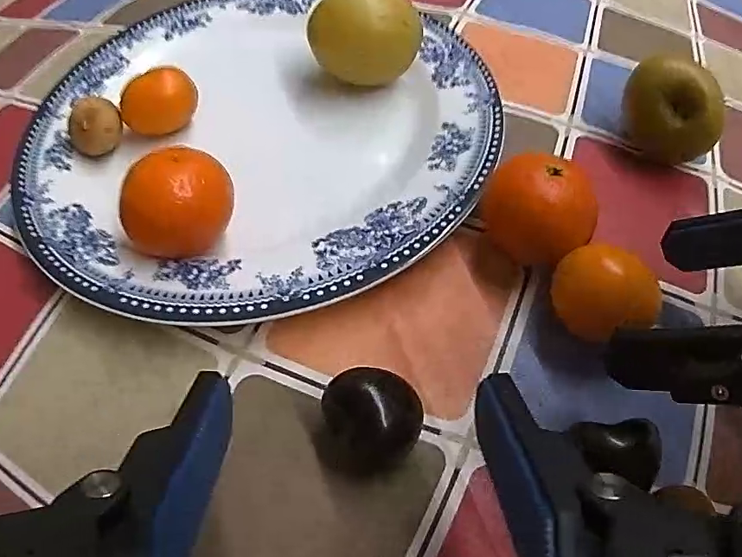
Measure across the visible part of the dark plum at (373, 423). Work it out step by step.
True size ≈ 2.6 cm
Opposite edges: (321, 418), (422, 429)
Size in the image = √((422 − 321)² + (429 − 418)²) = 102 px
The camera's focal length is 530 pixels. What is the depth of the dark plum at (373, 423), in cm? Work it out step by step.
Depth = focal length × true size ÷ size in the image = 530 × 2.6 ÷ 102 = 13.5 cm
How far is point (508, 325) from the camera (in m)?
0.166
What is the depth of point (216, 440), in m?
0.102
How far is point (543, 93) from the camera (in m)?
0.238
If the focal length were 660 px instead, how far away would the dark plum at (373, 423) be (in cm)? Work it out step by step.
Depth = focal length × true size ÷ size in the image = 660 × 2.6 ÷ 102 = 16.8 cm
